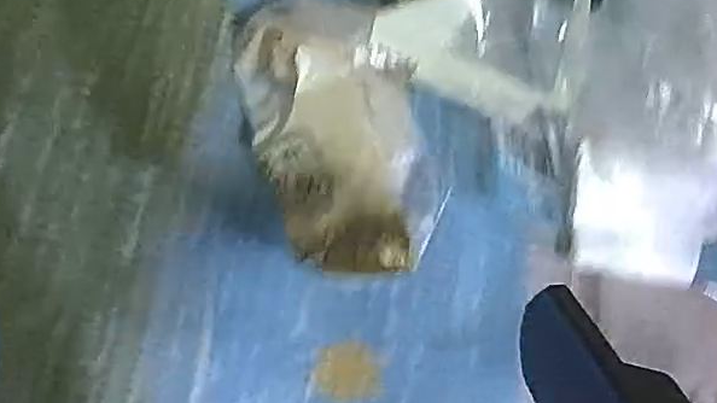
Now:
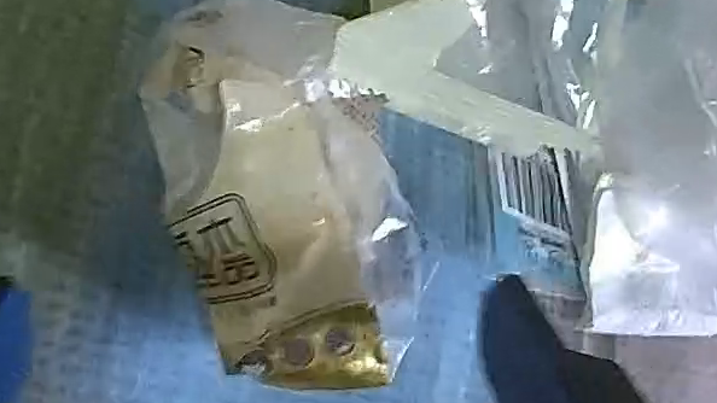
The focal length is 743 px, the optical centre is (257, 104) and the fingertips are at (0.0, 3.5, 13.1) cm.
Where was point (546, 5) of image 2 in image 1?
[527, 6]
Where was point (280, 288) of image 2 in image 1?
[335, 199]
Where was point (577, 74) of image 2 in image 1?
[554, 56]
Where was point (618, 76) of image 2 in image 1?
[584, 57]
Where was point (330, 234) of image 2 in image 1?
[371, 163]
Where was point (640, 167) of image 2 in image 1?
[610, 133]
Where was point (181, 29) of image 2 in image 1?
[265, 18]
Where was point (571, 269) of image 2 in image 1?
[560, 213]
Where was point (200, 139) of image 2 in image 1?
[280, 95]
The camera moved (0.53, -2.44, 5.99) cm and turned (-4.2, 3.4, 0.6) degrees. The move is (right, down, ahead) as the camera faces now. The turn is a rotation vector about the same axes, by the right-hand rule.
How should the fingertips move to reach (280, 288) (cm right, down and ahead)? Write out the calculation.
Match in image 1: (335, 199)
Lens distortion: small
Without the rotation = (335, 199) rotated by (4.2, -3.4, -0.6) degrees = (291, 143)
Parallax in y = 143 - 288 = -145 px
Pixels from centre = 143 - 104 = 39 px
Depth = (focal length · move down - pixels from centre · move ahead) / parallax = (743 · (-2.44) - 39 · 5.99) / (-145) = (-1812.92 - 233.61) / (-145) = -2046.53 / (-145) = 14.1 cm
Right of the camera = (x - centre x) · depth / focal length = (280 - 257) · 14.1 / 743 = 0.4 cm
Down from the camera = (y - centre y) · depth / focal length = (288 - 104) · 14.1 / 743 = 3.5 cm
Offset = (right, down, depth) - fingertips = (0.4, 3.5, 14.1) - (0.0, 3.5, 13.1) = (0.4, 0.0, 1.0) cm
Between the fingers? maybe
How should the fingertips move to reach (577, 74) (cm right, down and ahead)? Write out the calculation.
Match in image 1: (554, 56)
Lens distortion: significant, but it mostly cancels in the depth
Without the rotation = (554, 56) rotated by (4.2, -3.4, -0.6) degrees = (505, 0)
Parallax in y = 0 - 74 = -74 px
Pixels from centre = 0 - 104 = -104 px
Depth = (focal length · move down - pixels from centre · move ahead) / parallax = (743 · (-2.44) - (-104) · 5.99) / (-74) = (-1812.92 - (-622.96)) / (-74) = -1189.96 / (-74) = 16.1 cm
Right of the camera ≈ 7.4 cm
Down from the camera ≈ -0.7 cm
Offset = (right, down, depth) - fingertips = (7.4, -0.7, 16.1) - (0.0, 3.5, 13.1) = (7.4, -4.2, 3.0) cm
Between the fingers? no
